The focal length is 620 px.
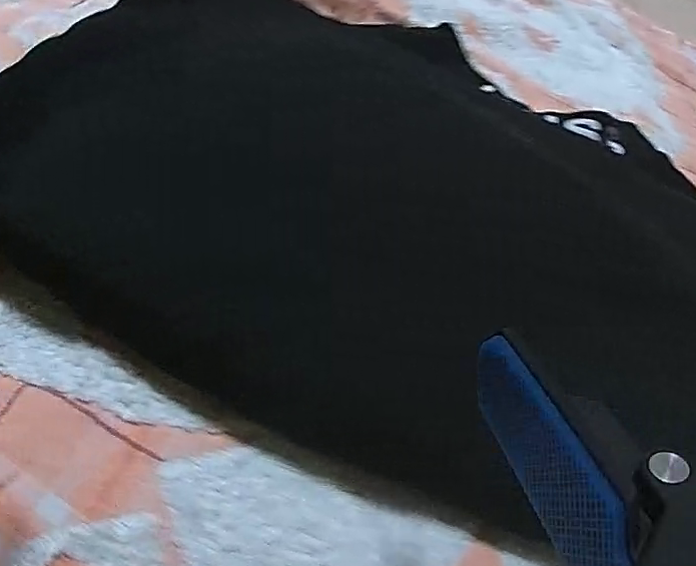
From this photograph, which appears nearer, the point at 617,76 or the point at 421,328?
the point at 421,328

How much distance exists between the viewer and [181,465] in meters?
0.164

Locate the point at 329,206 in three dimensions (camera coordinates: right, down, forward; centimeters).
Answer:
(-0.6, -2.7, 21.6)

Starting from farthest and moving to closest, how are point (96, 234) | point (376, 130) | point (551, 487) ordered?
point (376, 130) → point (96, 234) → point (551, 487)

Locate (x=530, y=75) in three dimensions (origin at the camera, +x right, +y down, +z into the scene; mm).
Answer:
(125, -130, 379)

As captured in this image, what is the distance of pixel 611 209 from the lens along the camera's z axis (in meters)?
0.264

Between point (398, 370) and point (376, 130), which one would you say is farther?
point (376, 130)

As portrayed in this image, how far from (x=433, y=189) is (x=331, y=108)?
5.7 centimetres

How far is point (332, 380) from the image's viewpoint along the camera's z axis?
0.601ft

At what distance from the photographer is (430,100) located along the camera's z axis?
0.285 meters

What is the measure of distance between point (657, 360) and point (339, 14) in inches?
10.40

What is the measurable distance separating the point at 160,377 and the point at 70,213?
0.061 meters

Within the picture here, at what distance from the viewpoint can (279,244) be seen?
7.78 inches

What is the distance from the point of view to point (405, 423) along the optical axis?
0.182 meters

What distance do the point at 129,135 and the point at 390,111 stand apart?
120mm

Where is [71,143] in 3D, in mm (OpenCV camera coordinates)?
(-95, -47, 194)

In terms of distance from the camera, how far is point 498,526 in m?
0.174

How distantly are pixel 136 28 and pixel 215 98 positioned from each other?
0.211 ft

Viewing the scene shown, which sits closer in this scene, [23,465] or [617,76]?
[23,465]

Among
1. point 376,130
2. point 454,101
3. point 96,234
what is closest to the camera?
point 96,234

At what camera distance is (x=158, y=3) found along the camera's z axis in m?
0.270

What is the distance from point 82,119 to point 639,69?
0.429m

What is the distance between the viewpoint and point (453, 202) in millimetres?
241
